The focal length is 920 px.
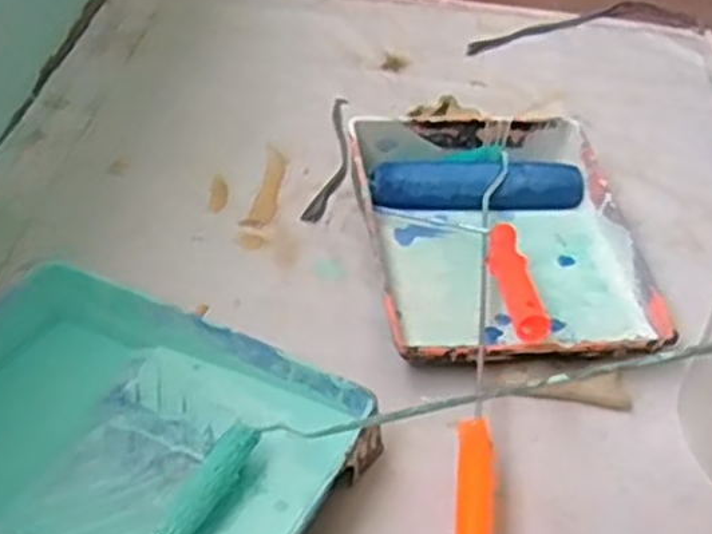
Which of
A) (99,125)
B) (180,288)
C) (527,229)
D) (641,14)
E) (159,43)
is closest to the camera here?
(180,288)

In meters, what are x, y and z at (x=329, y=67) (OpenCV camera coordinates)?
(-0.035, -0.266, 1.244)

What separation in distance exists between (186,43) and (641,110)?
0.622 metres

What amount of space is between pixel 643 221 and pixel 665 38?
0.473m

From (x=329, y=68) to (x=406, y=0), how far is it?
0.821 feet

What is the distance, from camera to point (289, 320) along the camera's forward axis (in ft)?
2.923

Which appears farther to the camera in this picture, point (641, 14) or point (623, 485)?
point (641, 14)

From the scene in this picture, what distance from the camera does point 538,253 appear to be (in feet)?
3.152

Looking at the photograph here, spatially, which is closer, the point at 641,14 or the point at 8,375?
the point at 8,375

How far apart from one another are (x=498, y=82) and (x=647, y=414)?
0.576m

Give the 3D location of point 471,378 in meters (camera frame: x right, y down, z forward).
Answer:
(0.103, 0.100, 0.821)

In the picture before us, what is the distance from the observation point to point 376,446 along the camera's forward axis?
74.5 cm

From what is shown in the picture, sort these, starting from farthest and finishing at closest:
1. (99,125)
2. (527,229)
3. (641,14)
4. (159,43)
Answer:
1. (641,14)
2. (159,43)
3. (99,125)
4. (527,229)

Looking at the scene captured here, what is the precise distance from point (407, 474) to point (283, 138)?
50.7 centimetres

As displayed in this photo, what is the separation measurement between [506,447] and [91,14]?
2.989ft

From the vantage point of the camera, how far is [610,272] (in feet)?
3.078

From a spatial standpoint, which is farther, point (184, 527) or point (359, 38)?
point (359, 38)

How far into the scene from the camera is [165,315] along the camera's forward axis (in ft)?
2.657

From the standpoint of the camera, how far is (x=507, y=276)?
0.846 metres

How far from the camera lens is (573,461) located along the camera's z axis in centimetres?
77.5

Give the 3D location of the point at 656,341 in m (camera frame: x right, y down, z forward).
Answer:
(0.274, 0.069, 0.844)

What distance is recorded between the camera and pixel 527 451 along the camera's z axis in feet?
2.538

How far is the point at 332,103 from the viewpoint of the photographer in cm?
116.8
